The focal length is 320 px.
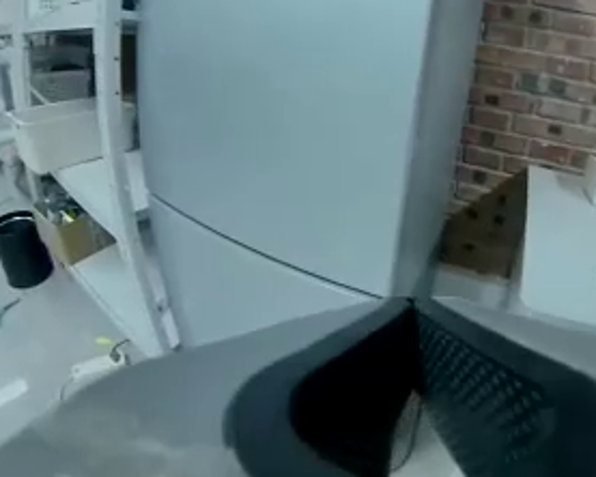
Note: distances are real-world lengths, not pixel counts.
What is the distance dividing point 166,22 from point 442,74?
42.1 cm

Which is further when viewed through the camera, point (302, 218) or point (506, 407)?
point (302, 218)

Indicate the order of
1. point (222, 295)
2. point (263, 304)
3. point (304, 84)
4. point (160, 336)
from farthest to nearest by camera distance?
point (160, 336), point (222, 295), point (263, 304), point (304, 84)

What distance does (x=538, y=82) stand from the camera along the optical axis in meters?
0.582

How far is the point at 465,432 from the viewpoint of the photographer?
3.46 inches

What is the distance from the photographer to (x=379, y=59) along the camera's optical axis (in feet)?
0.897

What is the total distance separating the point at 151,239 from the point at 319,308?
18.07 inches

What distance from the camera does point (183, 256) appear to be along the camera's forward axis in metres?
0.656

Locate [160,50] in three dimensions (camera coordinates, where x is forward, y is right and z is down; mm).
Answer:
(465, -236, -276)

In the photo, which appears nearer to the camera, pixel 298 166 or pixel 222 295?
pixel 298 166

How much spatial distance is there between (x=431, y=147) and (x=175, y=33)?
414 millimetres

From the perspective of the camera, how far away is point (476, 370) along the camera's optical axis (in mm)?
77

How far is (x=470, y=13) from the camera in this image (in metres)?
0.407

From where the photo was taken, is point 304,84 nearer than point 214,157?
Yes

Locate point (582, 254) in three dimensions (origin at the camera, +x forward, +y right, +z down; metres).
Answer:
(0.367, 0.401, 0.053)

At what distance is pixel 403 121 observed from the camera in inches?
11.41

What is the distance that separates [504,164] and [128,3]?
93.9 cm

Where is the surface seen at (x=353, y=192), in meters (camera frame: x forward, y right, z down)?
(0.361, 0.061, -0.050)

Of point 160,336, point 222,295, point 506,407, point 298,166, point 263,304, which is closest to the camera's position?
point 506,407

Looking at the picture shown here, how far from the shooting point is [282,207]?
1.425 feet

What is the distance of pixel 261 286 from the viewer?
1.775 feet

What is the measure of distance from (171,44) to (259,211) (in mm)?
288

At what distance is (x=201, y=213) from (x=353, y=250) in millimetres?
278
